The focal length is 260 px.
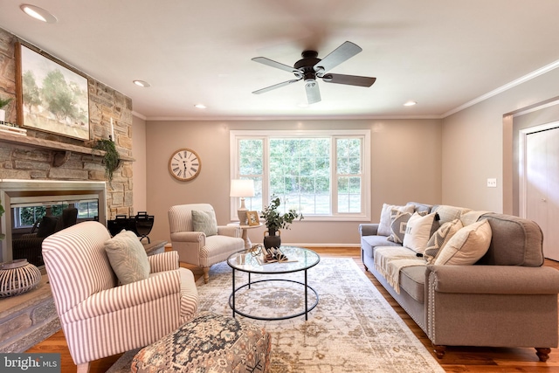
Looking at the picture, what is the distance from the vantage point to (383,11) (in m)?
1.82

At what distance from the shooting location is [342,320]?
2.17 metres

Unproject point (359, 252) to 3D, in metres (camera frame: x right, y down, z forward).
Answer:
(1.34, 1.11, 4.27)

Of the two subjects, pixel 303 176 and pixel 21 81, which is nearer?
pixel 21 81

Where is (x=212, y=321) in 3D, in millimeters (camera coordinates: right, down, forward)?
(-370, 745, 1415)

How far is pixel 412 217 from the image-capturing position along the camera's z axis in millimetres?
2791

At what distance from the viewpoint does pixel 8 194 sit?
2.04 metres

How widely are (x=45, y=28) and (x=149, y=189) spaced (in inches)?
119

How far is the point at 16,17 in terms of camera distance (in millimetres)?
1884

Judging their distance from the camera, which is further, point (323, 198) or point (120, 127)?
point (323, 198)

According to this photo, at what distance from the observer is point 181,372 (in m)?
1.10

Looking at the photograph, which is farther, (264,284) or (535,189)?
(535,189)

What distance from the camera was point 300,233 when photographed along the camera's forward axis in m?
4.72

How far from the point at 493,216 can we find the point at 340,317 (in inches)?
57.7

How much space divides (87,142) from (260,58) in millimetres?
2289

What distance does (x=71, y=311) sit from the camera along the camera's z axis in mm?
1400

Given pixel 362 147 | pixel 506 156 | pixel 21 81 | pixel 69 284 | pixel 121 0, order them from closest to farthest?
pixel 69 284, pixel 121 0, pixel 21 81, pixel 506 156, pixel 362 147

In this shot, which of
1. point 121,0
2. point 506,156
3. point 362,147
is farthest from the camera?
point 362,147

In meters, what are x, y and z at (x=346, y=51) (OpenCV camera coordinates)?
(0.48, -0.98, 1.85)

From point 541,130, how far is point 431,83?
206cm

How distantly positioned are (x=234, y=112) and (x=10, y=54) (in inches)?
105

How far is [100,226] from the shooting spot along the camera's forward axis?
187 cm

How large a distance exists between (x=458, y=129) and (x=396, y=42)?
2.78 metres
